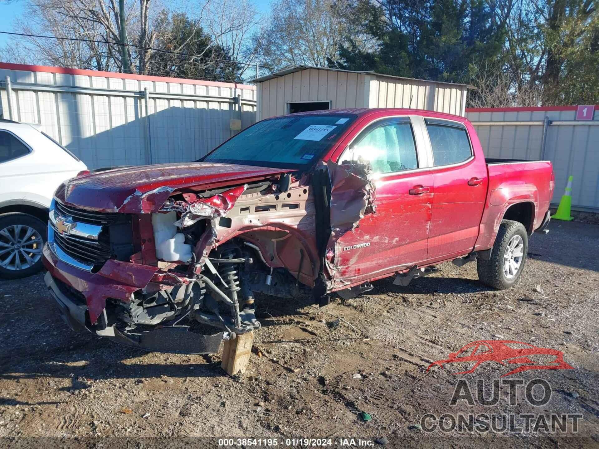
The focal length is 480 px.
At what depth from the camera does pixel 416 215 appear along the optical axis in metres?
4.42

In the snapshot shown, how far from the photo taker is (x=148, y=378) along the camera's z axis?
11.6 feet

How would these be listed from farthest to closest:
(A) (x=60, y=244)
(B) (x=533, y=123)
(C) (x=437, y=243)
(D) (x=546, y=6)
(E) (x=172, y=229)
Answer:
(D) (x=546, y=6) → (B) (x=533, y=123) → (C) (x=437, y=243) → (A) (x=60, y=244) → (E) (x=172, y=229)

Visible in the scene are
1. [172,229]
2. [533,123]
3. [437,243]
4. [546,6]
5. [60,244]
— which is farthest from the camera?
[546,6]

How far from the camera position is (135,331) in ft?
10.4

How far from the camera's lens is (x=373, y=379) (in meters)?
3.63

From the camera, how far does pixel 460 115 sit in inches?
456

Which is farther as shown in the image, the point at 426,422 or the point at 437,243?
the point at 437,243

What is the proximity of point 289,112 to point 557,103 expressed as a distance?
1625cm

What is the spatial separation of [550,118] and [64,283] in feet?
36.6

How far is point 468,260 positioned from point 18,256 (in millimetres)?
5227

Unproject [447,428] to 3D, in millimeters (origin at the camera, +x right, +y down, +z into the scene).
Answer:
(948, 1308, 3090)

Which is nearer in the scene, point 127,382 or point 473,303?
point 127,382

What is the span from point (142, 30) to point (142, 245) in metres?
23.4

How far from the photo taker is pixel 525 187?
5.75 m

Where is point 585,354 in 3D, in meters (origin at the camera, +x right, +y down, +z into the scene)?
(2.47, 1.12, 4.16)

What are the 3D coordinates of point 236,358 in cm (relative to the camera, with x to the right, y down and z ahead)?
(-46, 98, 354)

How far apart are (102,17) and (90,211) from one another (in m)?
24.0

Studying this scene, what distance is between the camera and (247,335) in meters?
3.54

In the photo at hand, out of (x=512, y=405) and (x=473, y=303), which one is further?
(x=473, y=303)

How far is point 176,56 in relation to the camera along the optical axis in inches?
1050

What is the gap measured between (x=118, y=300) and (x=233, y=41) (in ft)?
93.1

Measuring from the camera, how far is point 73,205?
10.9 feet
